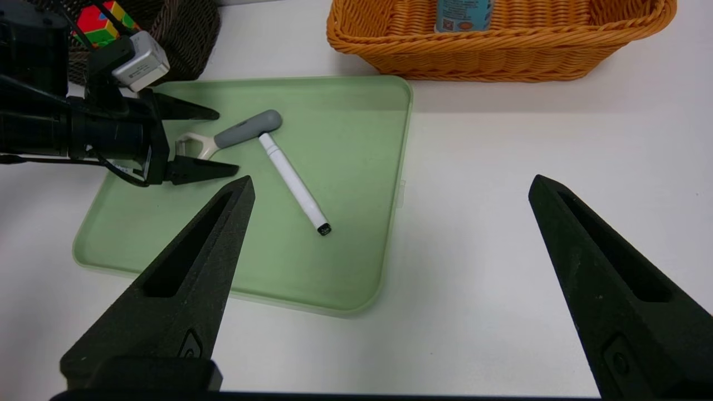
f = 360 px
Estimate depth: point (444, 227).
It's 33.9 cm away.
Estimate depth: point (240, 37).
It's 53.9 cm away.
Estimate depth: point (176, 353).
It's 6.6 cm away.
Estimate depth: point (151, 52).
It's 31.4 cm away.
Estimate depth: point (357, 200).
It's 37.3 cm away.
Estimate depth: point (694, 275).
It's 27.5 cm away.
